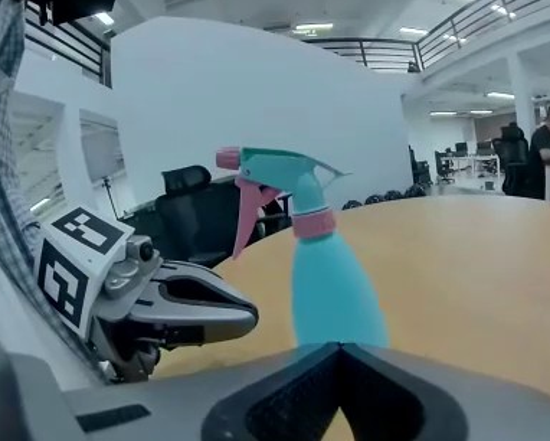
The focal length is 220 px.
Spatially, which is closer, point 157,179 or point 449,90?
point 157,179

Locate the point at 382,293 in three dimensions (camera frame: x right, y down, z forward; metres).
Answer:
(0.142, 0.099, 0.259)

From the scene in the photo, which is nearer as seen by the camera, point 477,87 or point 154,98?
point 154,98

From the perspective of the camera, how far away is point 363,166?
2.871m

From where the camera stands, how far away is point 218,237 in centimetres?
180.3

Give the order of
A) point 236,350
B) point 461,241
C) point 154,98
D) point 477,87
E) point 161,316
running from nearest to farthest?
point 161,316, point 236,350, point 461,241, point 154,98, point 477,87

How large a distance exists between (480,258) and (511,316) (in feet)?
0.492

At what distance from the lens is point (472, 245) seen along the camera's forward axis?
0.922 ft

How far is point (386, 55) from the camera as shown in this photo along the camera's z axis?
3736mm

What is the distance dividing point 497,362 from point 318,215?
193 mm

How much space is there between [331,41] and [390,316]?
523.4 centimetres

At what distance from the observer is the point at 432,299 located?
0.206 meters

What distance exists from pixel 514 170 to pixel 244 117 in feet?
10.128

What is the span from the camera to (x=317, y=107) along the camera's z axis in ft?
8.942

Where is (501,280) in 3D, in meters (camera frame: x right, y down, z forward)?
(0.287, 0.074, 0.175)

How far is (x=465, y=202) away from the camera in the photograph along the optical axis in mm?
532

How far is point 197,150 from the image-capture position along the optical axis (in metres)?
2.643

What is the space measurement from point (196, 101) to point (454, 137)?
5669 mm

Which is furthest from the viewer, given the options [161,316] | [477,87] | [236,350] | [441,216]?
[477,87]

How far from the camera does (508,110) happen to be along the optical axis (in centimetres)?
283.8

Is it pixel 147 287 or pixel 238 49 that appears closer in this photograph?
pixel 147 287

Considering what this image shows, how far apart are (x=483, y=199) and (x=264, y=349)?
78.7 centimetres

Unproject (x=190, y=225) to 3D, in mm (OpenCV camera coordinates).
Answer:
(-623, 31, 1636)
